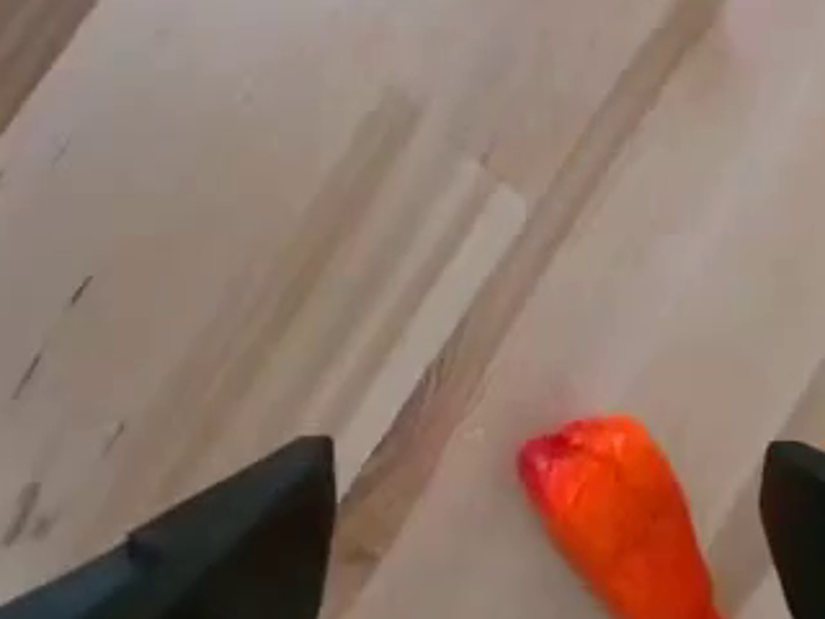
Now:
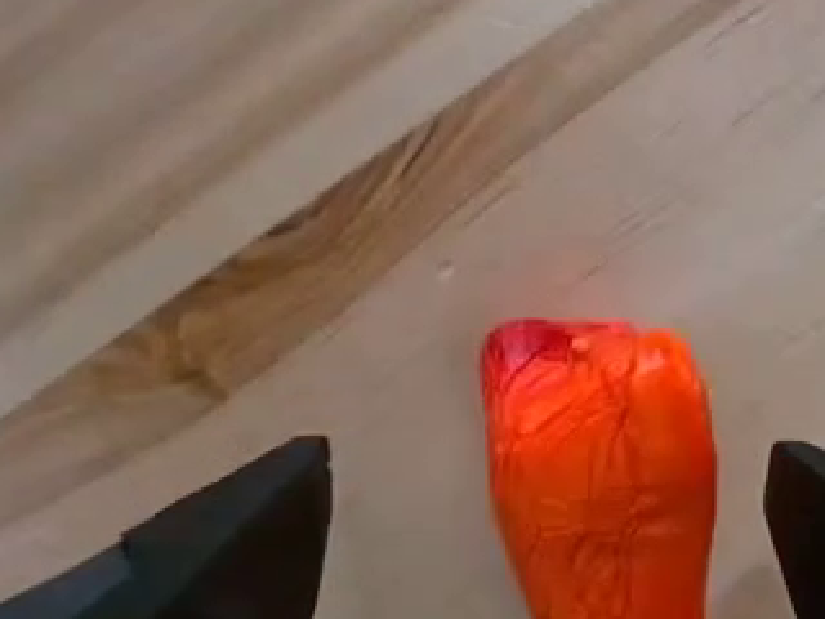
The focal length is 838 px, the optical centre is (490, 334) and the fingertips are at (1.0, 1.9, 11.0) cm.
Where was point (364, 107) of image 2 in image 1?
[404, 357]
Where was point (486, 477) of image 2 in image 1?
[552, 546]
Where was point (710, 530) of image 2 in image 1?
[688, 516]
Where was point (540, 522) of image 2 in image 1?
[598, 555]
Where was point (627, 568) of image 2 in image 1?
[651, 556]
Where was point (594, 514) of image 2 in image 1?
[621, 534]
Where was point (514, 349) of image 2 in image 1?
[538, 459]
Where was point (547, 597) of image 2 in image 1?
[619, 592]
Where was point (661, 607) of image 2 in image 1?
[682, 569]
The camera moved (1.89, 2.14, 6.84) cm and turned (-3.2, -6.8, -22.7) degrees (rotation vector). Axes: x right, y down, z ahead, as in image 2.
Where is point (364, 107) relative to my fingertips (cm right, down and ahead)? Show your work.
Same point in image 1: (404, 357)
Lens distortion: small
Without the rotation = (404, 357) rotated by (3.2, 6.8, 22.7) degrees = (508, 296)
Disparity in y = 296 - 107 = 189 px
Pixels from centre = 296 - 334 = -38 px
Depth = (focal length * move down - pixels from centre * move ahead) / disparity = (838 * 2.14 - (-38) * 6.84) / 189 = (1793.32 - (-259.92)) / 189 = 2053.24 / 189 = 10.9 cm
Right of the camera = (x - centre x) * depth / focal length = (364 - 490) * 10.9 / 838 = -1.6 cm
Down from the camera = (y - centre y) * depth / focal length = (107 - 334) * 10.9 / 838 = -3.0 cm
From the fingertips = (right, down, depth) - fingertips = (-1.6, -3.0, 10.9) - (1.0, 1.9, 11.0) = (-2.6, -4.9, -0.1) cm
Between the fingers? no
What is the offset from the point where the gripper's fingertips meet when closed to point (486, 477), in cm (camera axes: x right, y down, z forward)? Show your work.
Same point in image 1: (552, 546)
Lens distortion: small
Without the rotation = (552, 546) rotated by (3.2, 6.8, 22.7) degrees = (571, 527)
Disparity in x = 571 - 486 = 85 px
Pixels from centre = 571 - 490 = 81 px
Depth = (focal length * move right - pixels from centre * move ahead) / disparity = (838 * 1.89 - 81 * 6.84) / 85 = (1583.82 - 554.04) / 85 = 1029.78 / 85 = 12.1 cm
Right of the camera = (x - centre x) * depth / focal length = (486 - 490) * 12.1 / 838 = -0.1 cm
Down from the camera = (y - centre y) * depth / focal length = (477 - 334) * 12.1 / 838 = 2.1 cm
From the fingertips = (right, down, depth) - fingertips = (-0.1, 2.1, 12.1) - (1.0, 1.9, 11.0) = (-1.1, 0.2, 1.1) cm
Between the fingers? maybe
